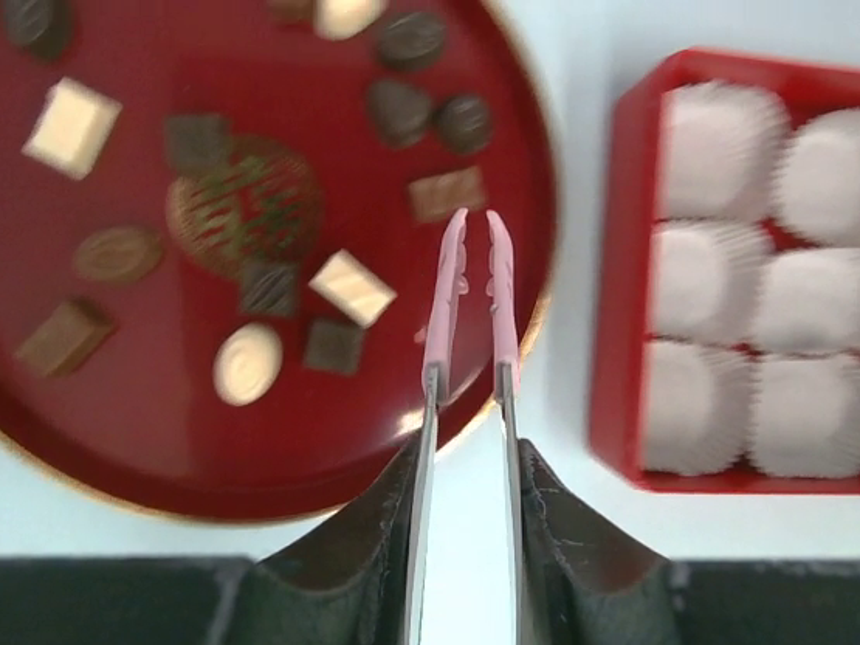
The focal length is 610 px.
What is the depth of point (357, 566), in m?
0.073
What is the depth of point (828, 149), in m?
0.326
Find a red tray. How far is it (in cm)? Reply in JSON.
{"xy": [814, 89], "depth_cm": 29.8}
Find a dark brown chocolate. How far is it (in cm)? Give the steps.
Position in the image: (411, 42)
Edges: (377, 41), (445, 41)
Size in the image = 445 - 377 = 68 px
Actual size: about 3.2 cm
Depth = focal length * actual size / size in the image = 610 * 3.2 / 68 = 28.7 cm
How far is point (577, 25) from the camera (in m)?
0.311
